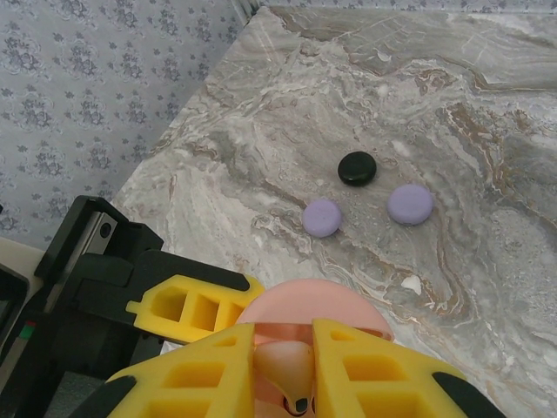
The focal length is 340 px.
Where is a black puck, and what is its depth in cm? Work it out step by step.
Pixel: (357, 168)
Edge pixels: (338, 169), (376, 169)
Apparent span = 376 - 338 = 38 px
Physical span: about 4.8 cm
Depth = focal length * physical span / apparent span = 340 * 4.8 / 38 = 42.9 cm
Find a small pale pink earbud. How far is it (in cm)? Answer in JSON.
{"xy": [295, 379], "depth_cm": 8.7}
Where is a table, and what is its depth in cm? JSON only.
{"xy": [487, 131], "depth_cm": 40.9}
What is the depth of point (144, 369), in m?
0.066
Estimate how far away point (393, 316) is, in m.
0.356
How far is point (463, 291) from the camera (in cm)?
34.2
